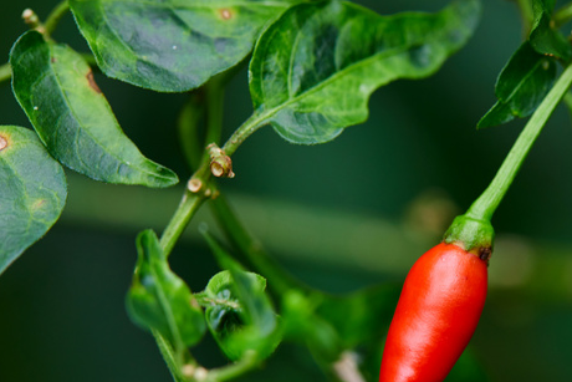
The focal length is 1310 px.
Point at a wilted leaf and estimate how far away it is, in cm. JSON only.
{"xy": [76, 115], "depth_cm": 16.9}
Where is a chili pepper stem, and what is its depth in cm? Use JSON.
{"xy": [514, 157], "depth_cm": 16.9}
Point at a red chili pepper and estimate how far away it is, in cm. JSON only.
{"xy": [430, 326], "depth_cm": 16.5}
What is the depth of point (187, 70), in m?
0.17
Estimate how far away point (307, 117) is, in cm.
17.5
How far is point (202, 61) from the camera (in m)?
0.17
